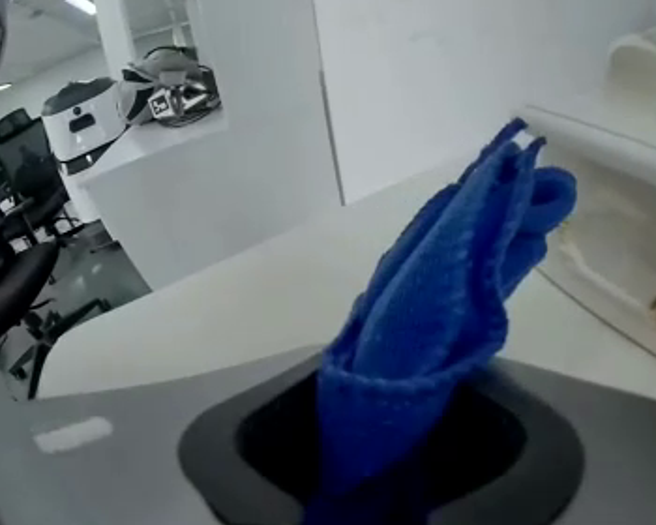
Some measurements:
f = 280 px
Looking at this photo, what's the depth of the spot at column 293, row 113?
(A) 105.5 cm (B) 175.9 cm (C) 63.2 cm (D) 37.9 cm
(C)
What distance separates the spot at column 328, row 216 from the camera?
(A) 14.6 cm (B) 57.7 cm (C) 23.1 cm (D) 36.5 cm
(C)
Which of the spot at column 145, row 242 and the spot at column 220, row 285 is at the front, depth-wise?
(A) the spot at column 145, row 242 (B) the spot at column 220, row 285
(B)
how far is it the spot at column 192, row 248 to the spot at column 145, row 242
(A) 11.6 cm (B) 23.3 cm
(A)
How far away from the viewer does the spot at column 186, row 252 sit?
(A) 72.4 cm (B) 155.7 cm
(A)
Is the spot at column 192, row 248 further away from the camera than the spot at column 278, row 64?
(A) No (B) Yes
(B)
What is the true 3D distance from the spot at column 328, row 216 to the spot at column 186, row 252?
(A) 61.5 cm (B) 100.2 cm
(A)
